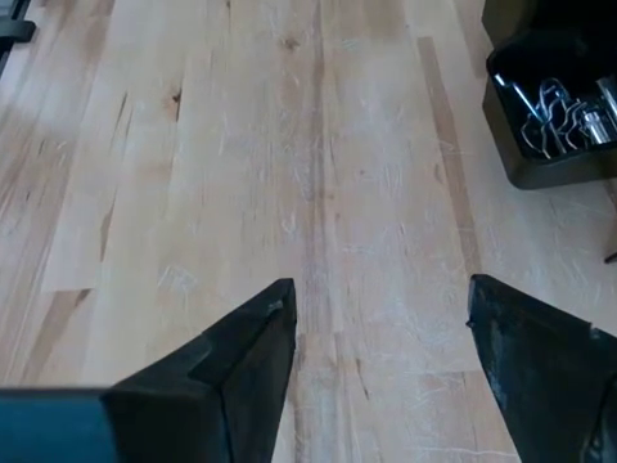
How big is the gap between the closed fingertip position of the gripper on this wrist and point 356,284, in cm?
17.9

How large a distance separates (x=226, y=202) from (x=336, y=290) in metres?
0.112

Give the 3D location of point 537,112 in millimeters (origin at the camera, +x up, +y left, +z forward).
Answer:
(79, -153, 265)

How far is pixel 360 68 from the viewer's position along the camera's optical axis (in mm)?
373

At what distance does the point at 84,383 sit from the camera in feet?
0.929

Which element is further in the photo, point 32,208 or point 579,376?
point 32,208

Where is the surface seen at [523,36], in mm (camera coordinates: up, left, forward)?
(132, -146, 269)

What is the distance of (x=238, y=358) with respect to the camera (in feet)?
0.218

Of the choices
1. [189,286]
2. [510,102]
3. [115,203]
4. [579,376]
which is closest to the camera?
[579,376]

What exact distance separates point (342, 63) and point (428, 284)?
22.0 centimetres

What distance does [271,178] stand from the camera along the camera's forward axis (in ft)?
1.097

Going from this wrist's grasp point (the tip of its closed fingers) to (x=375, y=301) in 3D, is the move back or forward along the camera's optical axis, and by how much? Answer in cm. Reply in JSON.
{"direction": "forward", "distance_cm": 17.1}

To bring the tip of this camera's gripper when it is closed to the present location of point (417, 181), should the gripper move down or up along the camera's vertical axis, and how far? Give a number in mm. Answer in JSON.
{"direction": "up", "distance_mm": 56}

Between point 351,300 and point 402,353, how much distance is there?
0.157 ft

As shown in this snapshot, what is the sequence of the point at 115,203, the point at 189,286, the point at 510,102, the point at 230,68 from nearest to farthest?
the point at 510,102 → the point at 189,286 → the point at 115,203 → the point at 230,68

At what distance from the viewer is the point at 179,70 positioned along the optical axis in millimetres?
401

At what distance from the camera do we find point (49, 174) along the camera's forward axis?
1.200ft

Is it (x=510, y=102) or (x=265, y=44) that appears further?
(x=265, y=44)

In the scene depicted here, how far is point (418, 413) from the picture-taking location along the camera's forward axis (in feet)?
0.805

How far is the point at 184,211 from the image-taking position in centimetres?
33.1

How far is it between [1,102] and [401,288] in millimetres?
407

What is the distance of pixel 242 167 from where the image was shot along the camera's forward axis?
343 mm

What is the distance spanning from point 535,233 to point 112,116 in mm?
366

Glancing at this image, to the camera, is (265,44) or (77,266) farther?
(265,44)

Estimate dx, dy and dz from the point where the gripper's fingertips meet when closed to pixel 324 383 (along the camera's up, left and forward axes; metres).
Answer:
(-0.077, 0.009, 0.153)

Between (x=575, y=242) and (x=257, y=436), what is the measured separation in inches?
11.10

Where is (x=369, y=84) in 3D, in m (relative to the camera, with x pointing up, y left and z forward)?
(0.130, -0.054, 0.363)
